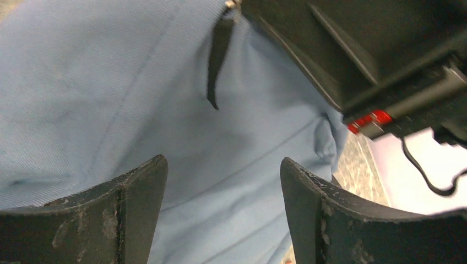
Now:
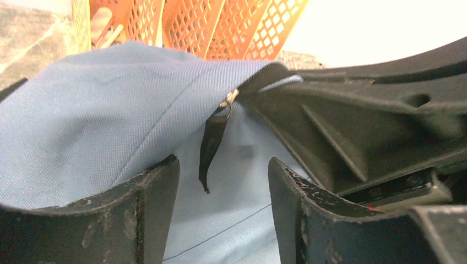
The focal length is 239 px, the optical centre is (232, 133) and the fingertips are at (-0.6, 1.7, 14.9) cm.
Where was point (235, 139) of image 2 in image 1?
[240, 68]
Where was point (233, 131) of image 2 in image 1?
[238, 57]
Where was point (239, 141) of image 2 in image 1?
[245, 69]
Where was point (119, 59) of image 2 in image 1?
out of view
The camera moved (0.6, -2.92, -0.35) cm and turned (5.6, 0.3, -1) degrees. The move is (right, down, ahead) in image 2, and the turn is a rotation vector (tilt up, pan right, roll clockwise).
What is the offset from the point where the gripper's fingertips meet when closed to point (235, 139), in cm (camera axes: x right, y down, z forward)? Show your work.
Match in image 1: (240, 68)
Lens distortion: small
Without the rotation = (240, 68) rotated by (-5.6, -0.3, 1) degrees = (239, 93)
Parallax in y = 93 - 139 = -46 px
Pixels from centre = 93 - 133 = -40 px
Depth = (focal length · move down - pixels from centre · move ahead) / parallax = (239 · (-2.92) - (-40) · (-0.35)) / (-46) = (-697.88 - 14) / (-46) = -711.88 / (-46) = 15.5 cm
Right of the camera = (x - centre x) · depth / focal length = (235 - 232) · 15.5 / 239 = 0.2 cm
Down from the camera = (y - centre y) · depth / focal length = (139 - 133) · 15.5 / 239 = 0.4 cm
From the fingertips = (right, down, depth) - fingertips = (0.2, 0.4, 15.5) - (-0.6, 1.7, 14.9) = (0.8, -1.3, 0.6) cm
Between the fingers? maybe
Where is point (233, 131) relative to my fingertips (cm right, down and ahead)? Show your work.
Match in image 1: (238, 57)
Lens distortion: small
Without the rotation = (238, 57) rotated by (-5.6, -0.3, 1) degrees = (238, 82)
Parallax in y = 82 - 131 = -49 px
Pixels from centre = 82 - 133 = -51 px
Depth = (focal length · move down - pixels from centre · move ahead) / parallax = (239 · (-2.92) - (-51) · (-0.35)) / (-49) = (-697.88 - 17.85) / (-49) = -715.73 / (-49) = 14.6 cm
Right of the camera = (x - centre x) · depth / focal length = (233 - 232) · 14.6 / 239 = 0.1 cm
Down from the camera = (y - centre y) · depth / focal length = (131 - 133) · 14.6 / 239 = -0.1 cm
From the fingertips = (right, down, depth) - fingertips = (0.1, -0.1, 14.6) - (-0.6, 1.7, 14.9) = (0.7, -1.8, -0.3) cm
Between the fingers? maybe
